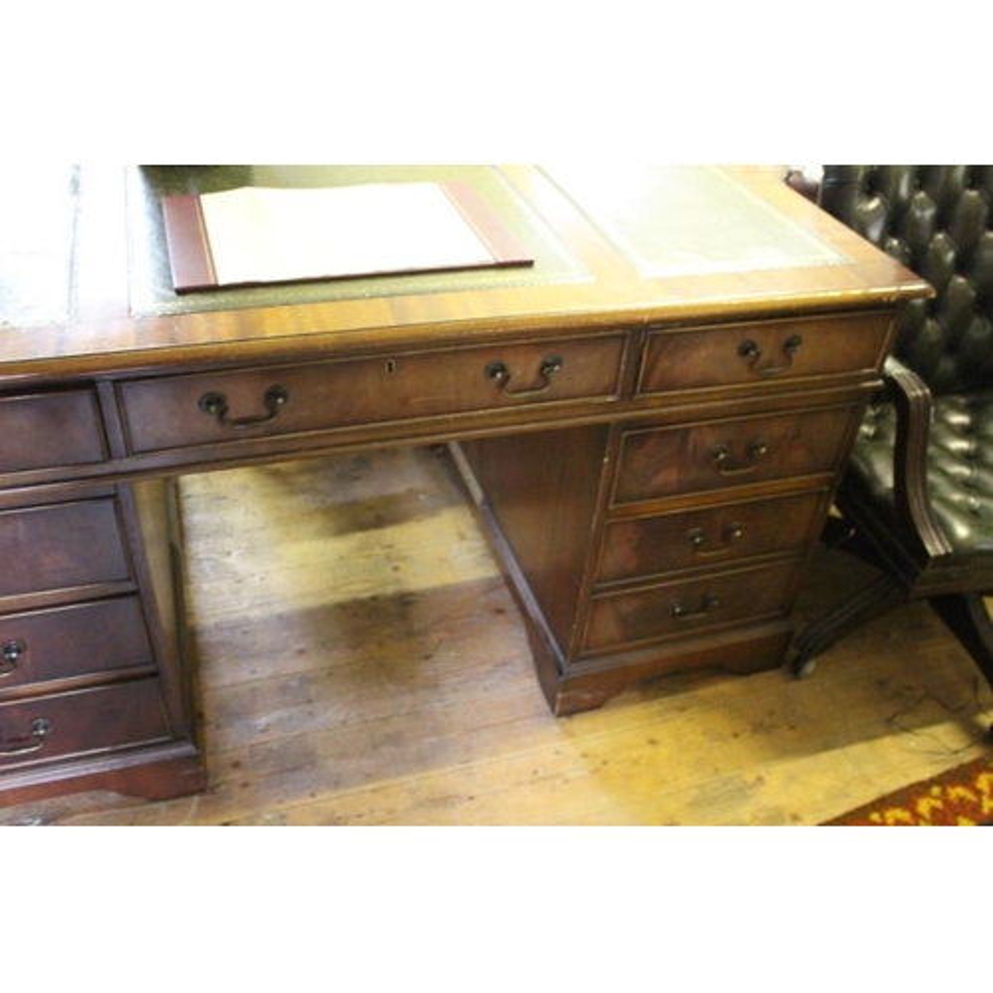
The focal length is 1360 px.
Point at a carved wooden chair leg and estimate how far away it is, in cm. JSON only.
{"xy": [845, 620], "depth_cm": 222.7}
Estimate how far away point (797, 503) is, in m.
2.023
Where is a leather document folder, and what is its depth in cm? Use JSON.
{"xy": [330, 233], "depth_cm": 173.4}
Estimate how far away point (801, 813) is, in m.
2.063
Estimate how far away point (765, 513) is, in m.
2.018
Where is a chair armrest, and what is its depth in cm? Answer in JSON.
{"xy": [912, 455], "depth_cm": 198.3}
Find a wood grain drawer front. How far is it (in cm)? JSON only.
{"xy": [366, 390], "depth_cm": 164.1}
